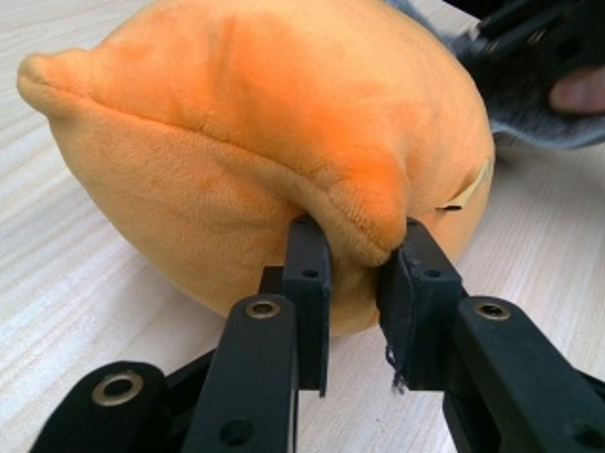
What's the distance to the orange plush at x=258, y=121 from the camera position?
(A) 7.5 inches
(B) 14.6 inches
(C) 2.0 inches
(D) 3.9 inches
D

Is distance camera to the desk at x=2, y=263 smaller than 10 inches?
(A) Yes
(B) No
A

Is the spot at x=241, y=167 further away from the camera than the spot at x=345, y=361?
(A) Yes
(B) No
B

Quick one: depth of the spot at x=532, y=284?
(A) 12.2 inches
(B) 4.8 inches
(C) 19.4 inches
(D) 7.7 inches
D

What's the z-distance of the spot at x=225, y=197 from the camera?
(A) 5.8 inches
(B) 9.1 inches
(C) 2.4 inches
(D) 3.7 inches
D

